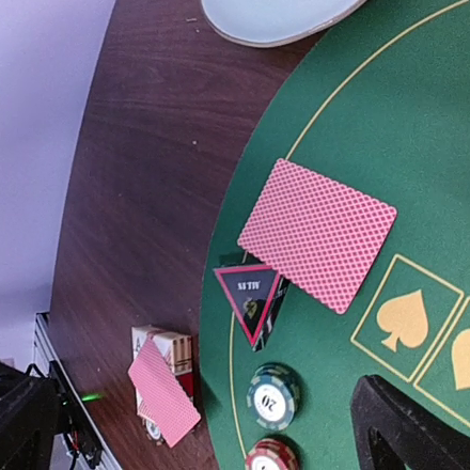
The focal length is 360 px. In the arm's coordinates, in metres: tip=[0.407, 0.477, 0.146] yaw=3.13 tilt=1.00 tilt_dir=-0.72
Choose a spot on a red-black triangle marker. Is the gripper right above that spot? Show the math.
Red-black triangle marker: pixel (253, 288)
Spot straight below the gripper: (380, 334)
Gap right in the picture ≈ -0.081 m
Gap up in the picture ≈ 0.027 m
Picture right, in the arm's axes = (cos(yaw), sin(yaw)) = (cos(3.13), sin(3.13)) = (-1.000, 0.012)
Picture up, in the arm's axes = (-sin(yaw), cos(yaw)) = (-0.012, -1.000)
Move = gap right × picture right + gap up × picture up = -0.081 × (-1.000, 0.012) + 0.027 × (-0.012, -1.000) = (0.081, -0.028) m
Target = tip + move = (0.407, 0.477) + (0.081, -0.028) = (0.488, 0.449) m
Length of the move = √(0.081² + (-0.028)²) = 0.086 m
Lined up (within 0.02 m)? 0.086 ≥ 0.02, so no
